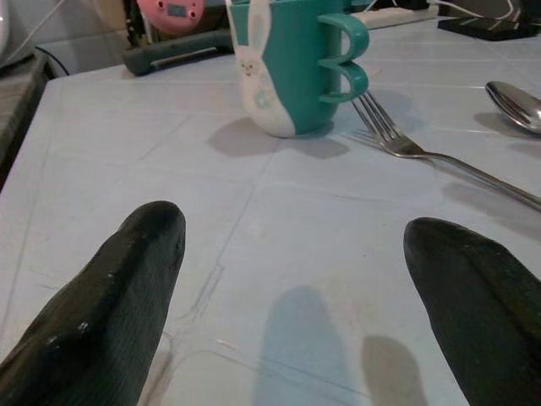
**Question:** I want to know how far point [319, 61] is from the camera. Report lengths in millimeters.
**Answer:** Approximately 218 mm.

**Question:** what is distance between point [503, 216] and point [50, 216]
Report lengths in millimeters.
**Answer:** ~261 mm

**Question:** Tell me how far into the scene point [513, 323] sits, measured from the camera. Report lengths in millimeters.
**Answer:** I'd say 60 mm.

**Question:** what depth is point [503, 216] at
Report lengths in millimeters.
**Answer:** Somewhere near 169 mm.

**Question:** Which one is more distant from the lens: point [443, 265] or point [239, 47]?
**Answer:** Point [239, 47] is further.

